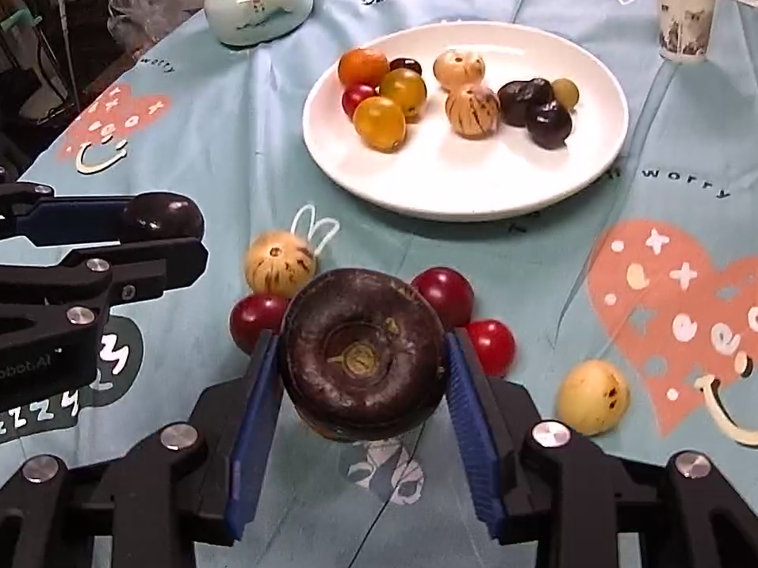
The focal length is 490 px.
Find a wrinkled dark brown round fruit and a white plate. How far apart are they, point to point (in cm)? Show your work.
Wrinkled dark brown round fruit: at (362, 341), depth ≈ 10.8 cm
White plate: at (442, 177), depth ≈ 34.5 cm
Gap across the image ≈ 7.9 cm
Depth gap = 34.5 - 10.8 = 23.7 cm
Total distance = sqrt(gap across the image^2 + depth gap^2) = sqrt(7.9^2 + 23.7^2) = 25.0 cm
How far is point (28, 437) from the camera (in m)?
0.254
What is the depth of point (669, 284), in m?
0.255
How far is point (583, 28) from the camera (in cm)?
45.6
